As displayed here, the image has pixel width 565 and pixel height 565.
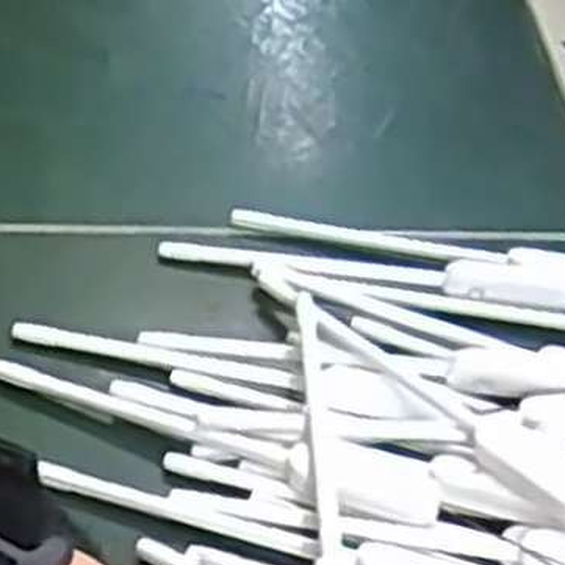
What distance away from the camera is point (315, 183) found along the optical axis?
0.454 meters

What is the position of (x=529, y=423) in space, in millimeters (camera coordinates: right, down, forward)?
(74, 42, 355)

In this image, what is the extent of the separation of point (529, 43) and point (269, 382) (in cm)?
25.1

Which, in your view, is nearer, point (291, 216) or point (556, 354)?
point (556, 354)

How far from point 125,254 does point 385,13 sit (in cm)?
19.9

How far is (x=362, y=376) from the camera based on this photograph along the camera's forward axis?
1.228ft

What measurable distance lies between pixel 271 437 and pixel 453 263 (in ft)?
0.343

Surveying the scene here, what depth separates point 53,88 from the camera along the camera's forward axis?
19.56 inches

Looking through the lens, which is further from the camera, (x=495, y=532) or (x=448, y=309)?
(x=448, y=309)

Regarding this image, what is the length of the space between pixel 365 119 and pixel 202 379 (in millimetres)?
158

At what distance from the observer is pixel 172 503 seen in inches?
13.58

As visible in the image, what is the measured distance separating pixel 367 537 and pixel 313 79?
0.760 feet

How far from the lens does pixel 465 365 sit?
1.251ft

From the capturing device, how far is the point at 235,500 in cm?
34.8

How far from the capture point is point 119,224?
17.19 inches

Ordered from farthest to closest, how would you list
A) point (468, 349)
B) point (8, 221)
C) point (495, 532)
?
point (8, 221) → point (468, 349) → point (495, 532)

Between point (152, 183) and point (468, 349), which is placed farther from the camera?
point (152, 183)

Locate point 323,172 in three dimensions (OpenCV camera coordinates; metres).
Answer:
(0.016, -0.042, 0.459)

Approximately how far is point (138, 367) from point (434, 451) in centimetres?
10.0

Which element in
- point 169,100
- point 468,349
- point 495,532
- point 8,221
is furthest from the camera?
point 169,100

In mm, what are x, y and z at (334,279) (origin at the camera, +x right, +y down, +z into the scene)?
(18, -1, 411)

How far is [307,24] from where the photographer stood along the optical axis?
534 mm

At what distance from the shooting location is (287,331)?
0.403m
